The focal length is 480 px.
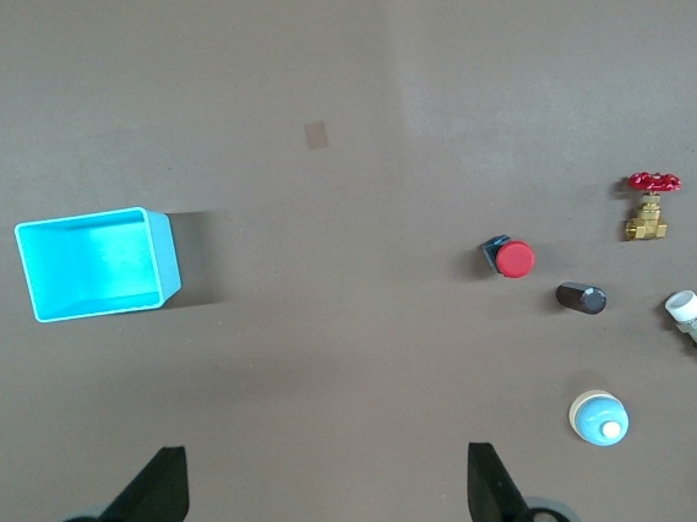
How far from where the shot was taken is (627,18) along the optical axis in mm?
518

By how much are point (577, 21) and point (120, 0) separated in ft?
1.67

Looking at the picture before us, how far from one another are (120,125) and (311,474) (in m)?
0.48

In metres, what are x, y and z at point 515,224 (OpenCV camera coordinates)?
(0.195, -0.042, 0.551)

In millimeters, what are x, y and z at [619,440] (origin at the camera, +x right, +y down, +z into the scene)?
(340, 225, 576)

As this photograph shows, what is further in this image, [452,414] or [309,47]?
[452,414]

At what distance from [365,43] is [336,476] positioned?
1.718 ft

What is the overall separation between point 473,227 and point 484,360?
0.537 ft

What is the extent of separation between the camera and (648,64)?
1.715 ft

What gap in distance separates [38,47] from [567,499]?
0.84 metres

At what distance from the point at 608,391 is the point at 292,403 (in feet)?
1.28

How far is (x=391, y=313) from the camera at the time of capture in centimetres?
57.1

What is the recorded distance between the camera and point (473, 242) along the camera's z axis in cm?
55.6

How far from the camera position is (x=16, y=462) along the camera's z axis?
2.028 ft

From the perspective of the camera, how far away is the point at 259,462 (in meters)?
0.60

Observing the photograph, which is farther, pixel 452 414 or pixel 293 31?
pixel 452 414

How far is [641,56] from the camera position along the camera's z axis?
52.2 centimetres

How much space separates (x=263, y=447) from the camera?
59.9cm

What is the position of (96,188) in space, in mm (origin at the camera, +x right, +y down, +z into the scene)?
(-299, -86, 570)

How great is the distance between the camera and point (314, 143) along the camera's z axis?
0.55m
